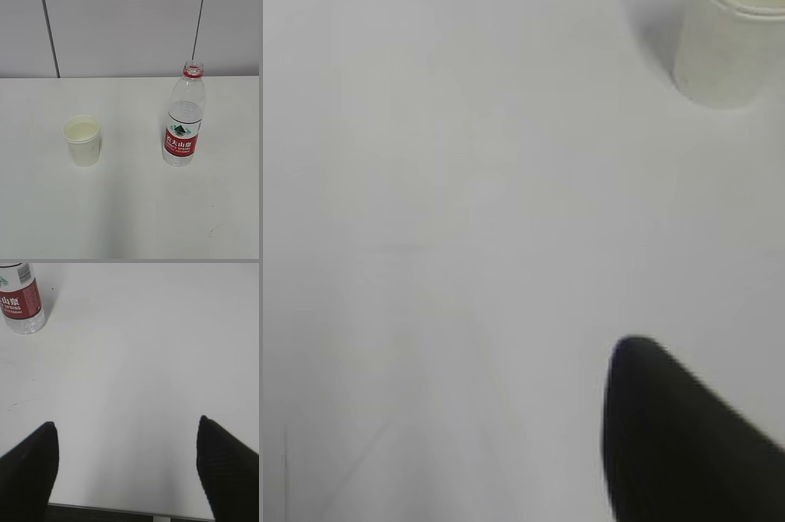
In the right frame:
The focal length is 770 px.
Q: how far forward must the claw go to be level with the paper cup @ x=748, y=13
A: 30.2 cm.
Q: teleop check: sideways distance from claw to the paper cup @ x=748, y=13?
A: Right 16.7 cm.
